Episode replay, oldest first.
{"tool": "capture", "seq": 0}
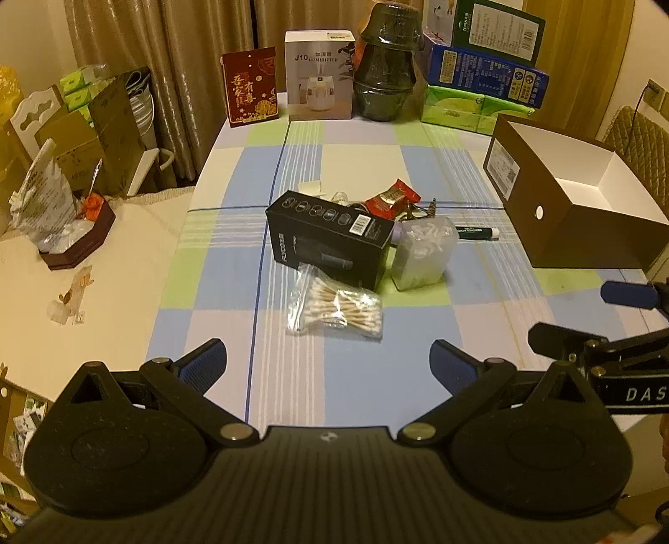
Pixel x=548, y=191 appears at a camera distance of 31.6 centimeters.
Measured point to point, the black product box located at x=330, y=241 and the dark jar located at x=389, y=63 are 42.5 centimeters apart.
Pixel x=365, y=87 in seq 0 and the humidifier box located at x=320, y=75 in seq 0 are 8.9 centimeters apart.
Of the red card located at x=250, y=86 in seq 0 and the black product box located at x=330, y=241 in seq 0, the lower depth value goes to the black product box.
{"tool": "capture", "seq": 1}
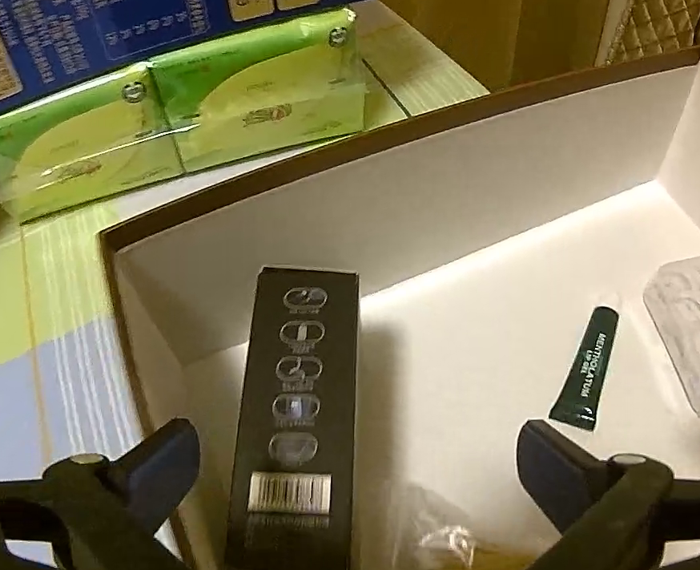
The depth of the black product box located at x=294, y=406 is 21.5 centimeters.
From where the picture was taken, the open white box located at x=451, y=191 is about 29.0 centimeters away.
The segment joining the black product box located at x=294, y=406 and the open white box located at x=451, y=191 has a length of 13.6 centimeters.
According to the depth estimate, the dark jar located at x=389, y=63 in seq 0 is 49.4 centimeters from the camera.
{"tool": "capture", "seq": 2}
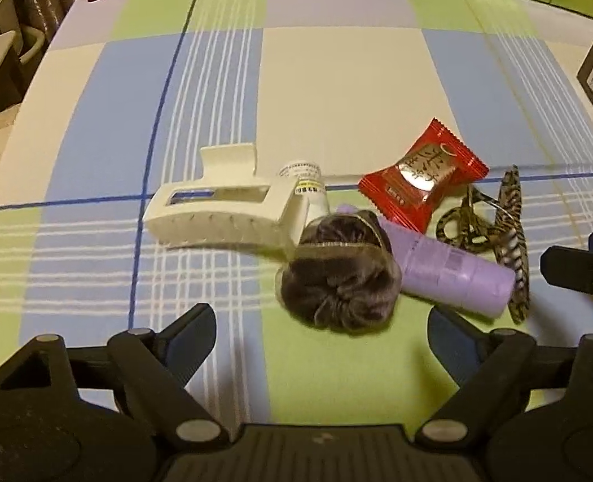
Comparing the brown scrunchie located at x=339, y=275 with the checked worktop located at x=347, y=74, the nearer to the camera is the brown scrunchie.
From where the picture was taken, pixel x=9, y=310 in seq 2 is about 20.9 centimeters away.
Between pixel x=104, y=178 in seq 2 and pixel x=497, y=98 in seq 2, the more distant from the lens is pixel x=497, y=98 in seq 2.
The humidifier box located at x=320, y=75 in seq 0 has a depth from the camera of 51.6 centimeters.
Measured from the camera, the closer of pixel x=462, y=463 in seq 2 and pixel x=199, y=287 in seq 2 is pixel x=462, y=463 in seq 2.
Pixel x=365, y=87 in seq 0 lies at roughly 53.1 centimeters from the camera.
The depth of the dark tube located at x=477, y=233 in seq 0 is 39.2 centimeters.
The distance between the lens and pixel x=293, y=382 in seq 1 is 22.0 centimeters.
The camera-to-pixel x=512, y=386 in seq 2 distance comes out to 7.3 centimeters.
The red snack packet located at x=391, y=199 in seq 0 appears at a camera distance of 41.2 centimeters.
